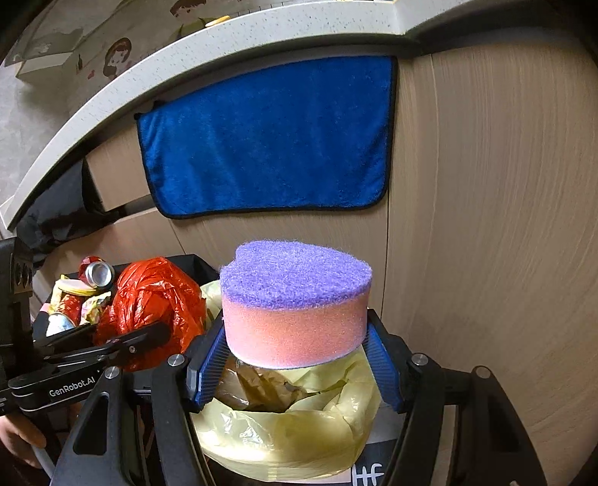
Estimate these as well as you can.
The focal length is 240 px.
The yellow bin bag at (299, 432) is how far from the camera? 130 mm
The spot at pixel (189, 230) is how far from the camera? 373 mm
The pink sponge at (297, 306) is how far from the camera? 74 mm
